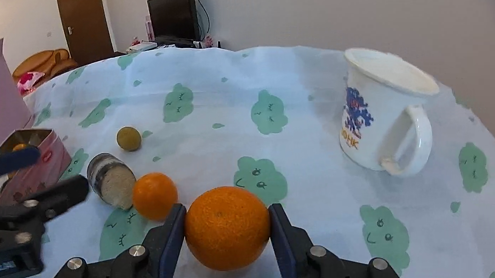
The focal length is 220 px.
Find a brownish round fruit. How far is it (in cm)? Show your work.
Pixel: (128, 138)
Opposite edges: (128, 126), (128, 151)
Size in the image = 151 - 126 = 25 px
Real size: about 2.7 cm
Distance = focal length * real size / size in the image = 220 * 2.7 / 25 = 23.8 cm
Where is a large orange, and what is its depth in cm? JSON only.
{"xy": [226, 227], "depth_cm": 9.7}
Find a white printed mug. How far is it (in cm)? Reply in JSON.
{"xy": [382, 111], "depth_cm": 13.7}
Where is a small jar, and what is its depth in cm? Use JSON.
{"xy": [111, 180], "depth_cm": 15.5}
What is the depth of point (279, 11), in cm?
105.5
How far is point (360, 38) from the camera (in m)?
0.813
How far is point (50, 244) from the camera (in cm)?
13.9
